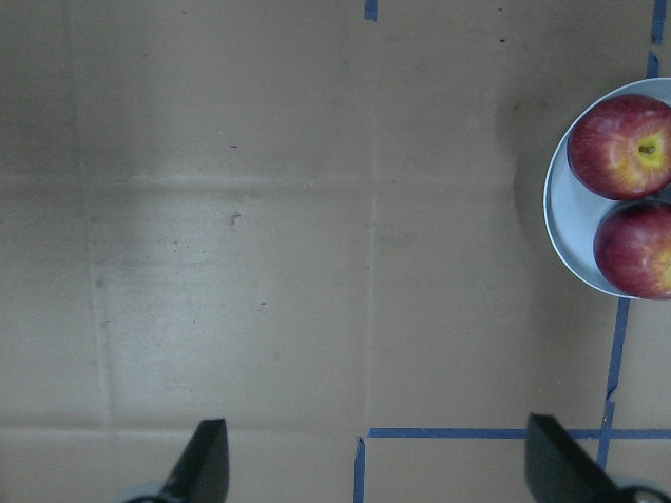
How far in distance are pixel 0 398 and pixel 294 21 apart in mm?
442

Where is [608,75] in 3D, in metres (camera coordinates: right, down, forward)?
(0.226, -0.146, 0.399)

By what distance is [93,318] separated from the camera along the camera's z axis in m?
0.45

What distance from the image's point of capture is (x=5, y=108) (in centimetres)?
41.4

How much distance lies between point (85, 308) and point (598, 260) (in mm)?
448

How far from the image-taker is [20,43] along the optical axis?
40.3 centimetres

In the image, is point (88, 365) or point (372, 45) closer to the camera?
point (372, 45)

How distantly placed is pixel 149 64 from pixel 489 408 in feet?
1.41

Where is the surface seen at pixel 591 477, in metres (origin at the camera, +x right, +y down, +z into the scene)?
(0.058, 0.052, 0.110)

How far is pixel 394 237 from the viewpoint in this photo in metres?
0.43

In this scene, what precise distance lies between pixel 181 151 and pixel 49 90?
120 millimetres

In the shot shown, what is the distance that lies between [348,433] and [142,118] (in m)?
0.34

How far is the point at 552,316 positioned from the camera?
441 mm

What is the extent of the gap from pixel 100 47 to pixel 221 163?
13.4 centimetres

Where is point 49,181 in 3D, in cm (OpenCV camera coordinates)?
(-24.9, -6.1, 42.6)

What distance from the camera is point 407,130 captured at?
411mm

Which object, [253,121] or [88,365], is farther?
[88,365]

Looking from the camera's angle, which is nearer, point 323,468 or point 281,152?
point 281,152

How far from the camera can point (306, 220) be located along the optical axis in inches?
16.85

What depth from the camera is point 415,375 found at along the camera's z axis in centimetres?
45.5

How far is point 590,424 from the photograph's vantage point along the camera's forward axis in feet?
1.51
